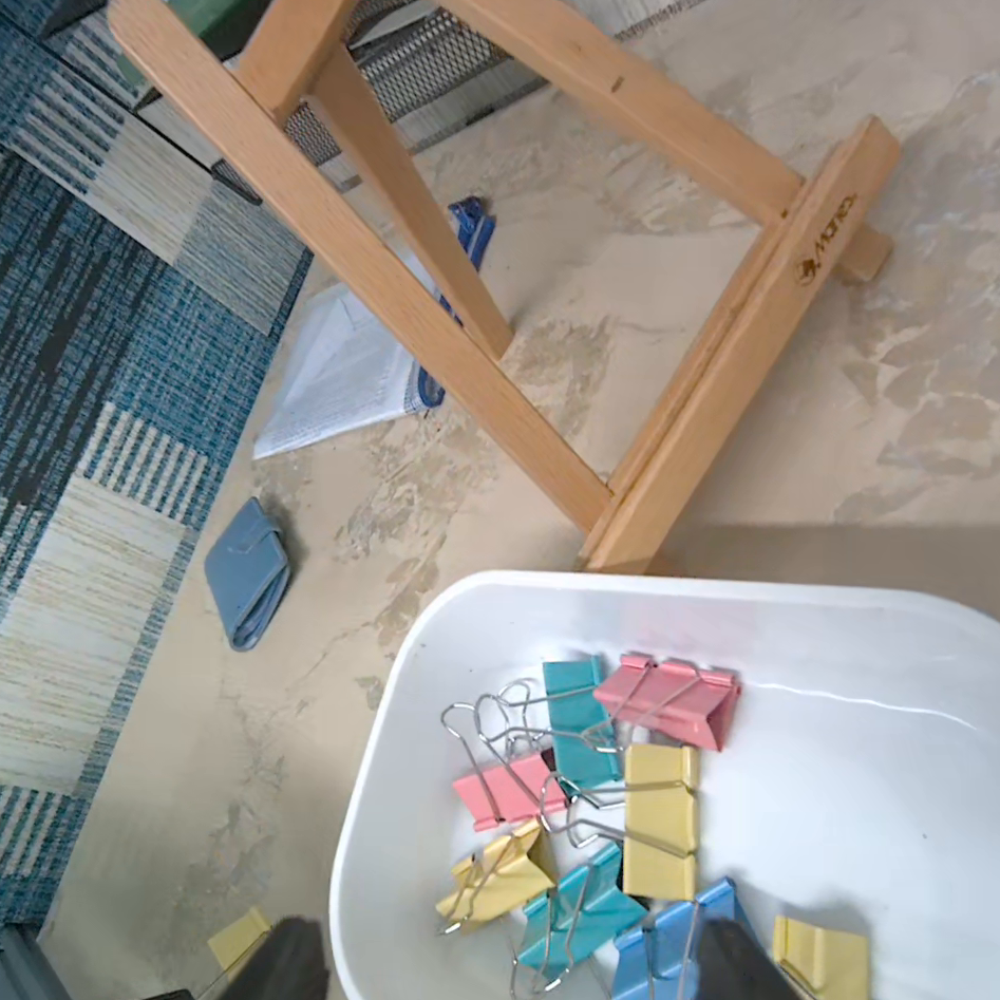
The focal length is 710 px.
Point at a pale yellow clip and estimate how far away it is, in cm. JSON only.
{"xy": [508, 872], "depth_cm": 29.6}
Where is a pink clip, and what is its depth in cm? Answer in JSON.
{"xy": [670, 696], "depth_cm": 27.8}
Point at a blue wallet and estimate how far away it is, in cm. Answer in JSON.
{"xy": [247, 555], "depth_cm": 54.6}
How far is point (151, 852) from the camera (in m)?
0.52
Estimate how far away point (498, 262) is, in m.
0.50
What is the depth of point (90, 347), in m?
0.65
